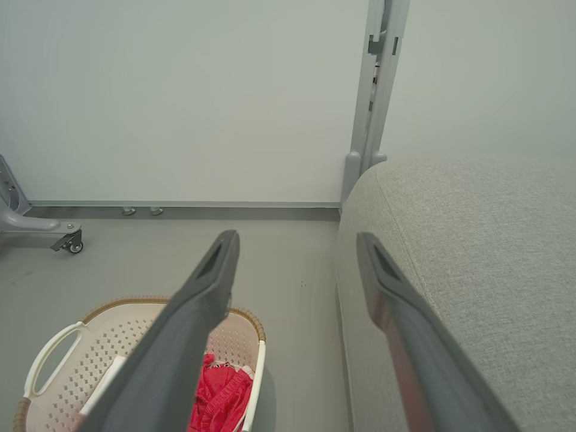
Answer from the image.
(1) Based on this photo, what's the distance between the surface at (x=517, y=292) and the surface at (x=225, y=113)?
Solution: 25.0 in
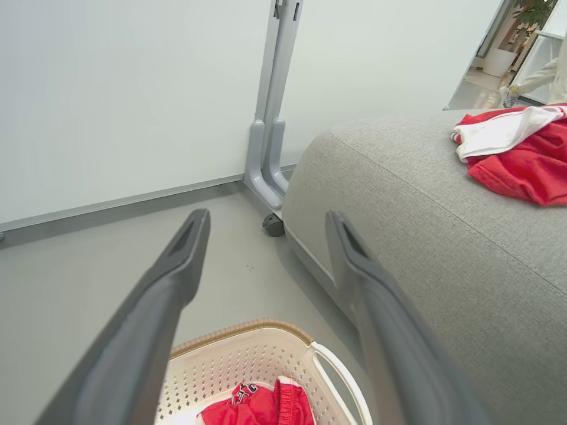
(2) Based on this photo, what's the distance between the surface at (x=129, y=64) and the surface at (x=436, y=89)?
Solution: 42.2 in
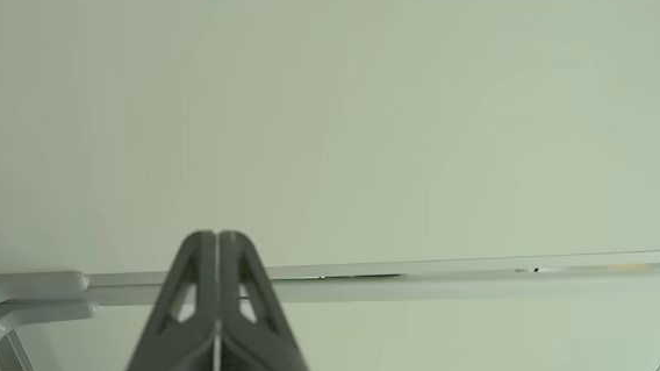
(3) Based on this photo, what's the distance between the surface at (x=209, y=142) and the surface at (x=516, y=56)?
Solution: 13.9 in
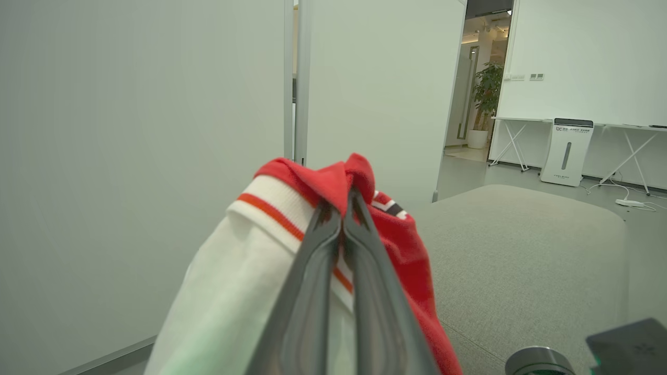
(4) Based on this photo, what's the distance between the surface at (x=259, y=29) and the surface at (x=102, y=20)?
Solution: 12.0 in
